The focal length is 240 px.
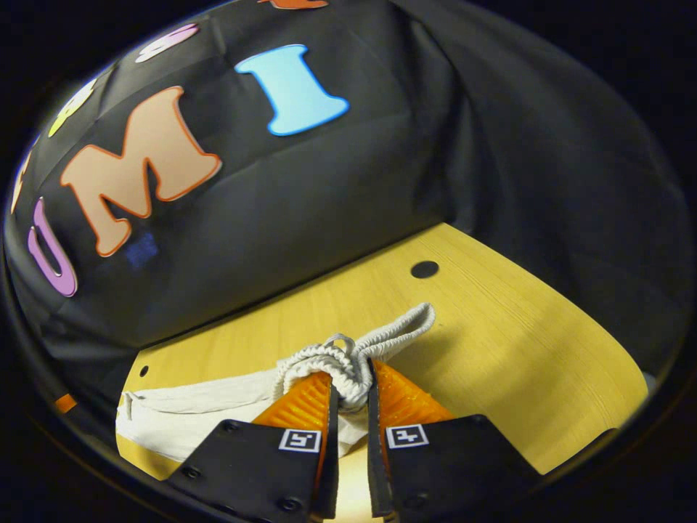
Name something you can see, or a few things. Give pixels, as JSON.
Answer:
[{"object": "waist", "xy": [348, 359]}]

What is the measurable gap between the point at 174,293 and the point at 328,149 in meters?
0.482

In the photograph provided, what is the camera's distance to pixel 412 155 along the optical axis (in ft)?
1.451

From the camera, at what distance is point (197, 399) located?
0.274 meters

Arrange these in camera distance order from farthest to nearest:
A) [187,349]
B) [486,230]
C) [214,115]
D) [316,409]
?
[486,230] > [187,349] > [214,115] > [316,409]

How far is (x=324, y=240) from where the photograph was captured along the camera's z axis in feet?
1.551

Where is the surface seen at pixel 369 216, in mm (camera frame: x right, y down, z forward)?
(45, -107, 476)

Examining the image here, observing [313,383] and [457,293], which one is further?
[457,293]

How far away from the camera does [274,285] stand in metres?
0.493

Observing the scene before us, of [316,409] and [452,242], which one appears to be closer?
[316,409]

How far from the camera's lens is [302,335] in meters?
0.381

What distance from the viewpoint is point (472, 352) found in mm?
244

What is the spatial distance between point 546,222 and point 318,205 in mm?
626

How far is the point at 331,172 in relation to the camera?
16.30 inches

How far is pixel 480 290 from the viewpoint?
328 millimetres

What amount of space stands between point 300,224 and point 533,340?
44.5cm

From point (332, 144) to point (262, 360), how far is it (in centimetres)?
46.4

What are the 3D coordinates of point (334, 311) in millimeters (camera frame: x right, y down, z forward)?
(-25, 103, 411)
